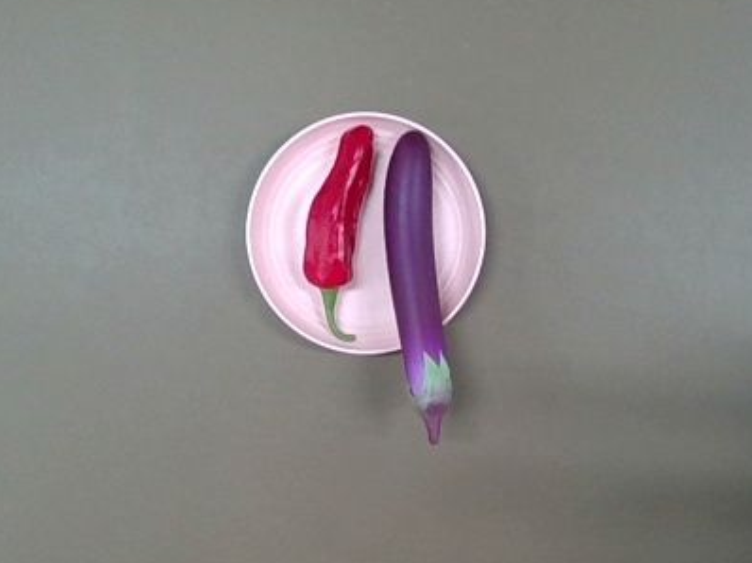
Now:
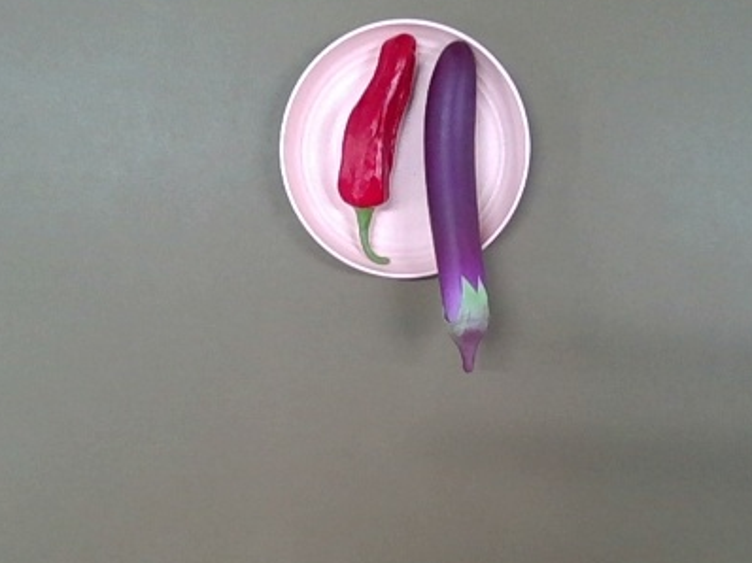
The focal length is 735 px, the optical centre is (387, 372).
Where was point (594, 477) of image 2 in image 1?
[565, 543]
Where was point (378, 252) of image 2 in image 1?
[344, 329]
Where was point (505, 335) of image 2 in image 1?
[469, 406]
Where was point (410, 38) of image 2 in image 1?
[368, 129]
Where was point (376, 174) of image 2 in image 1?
[339, 256]
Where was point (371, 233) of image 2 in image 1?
[336, 312]
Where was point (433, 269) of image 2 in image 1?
[397, 344]
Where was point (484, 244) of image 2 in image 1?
[445, 320]
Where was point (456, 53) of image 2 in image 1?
[411, 142]
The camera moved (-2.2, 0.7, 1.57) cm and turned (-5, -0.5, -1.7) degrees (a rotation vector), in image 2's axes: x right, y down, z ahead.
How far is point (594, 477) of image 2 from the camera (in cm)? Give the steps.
In image 1: (565, 543)
Lens distortion: small
Without the rotation = (565, 543) rotated by (5, 0.5, 1.7) degrees = (565, 482)
Disparity in x = 565 - 594 = -29 px
Pixels from centre = 565 - 387 = 178 px
Depth = (focal length * move right - pixels from centre * move ahead) / disparity = (735 * (-2.2) - 178 * 1.57) / (-29) = (-1617 - 279.46) / (-29) = -1896.46 / (-29) = 65.4 cm
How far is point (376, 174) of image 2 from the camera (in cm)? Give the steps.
In image 1: (339, 256)
Lens distortion: small
Without the rotation = (339, 256) rotated by (5, 0.5, 1.7) degrees = (349, 188)
Disparity in x = 349 - 376 = -27 px
Pixels from centre = 349 - 387 = -38 px
Depth = (focal length * move right - pixels from centre * move ahead) / disparity = (735 * (-2.2) - (-38) * 1.57) / (-27) = (-1617 - (-59.66)) / (-27) = -1557.34 / (-27) = 57.7 cm
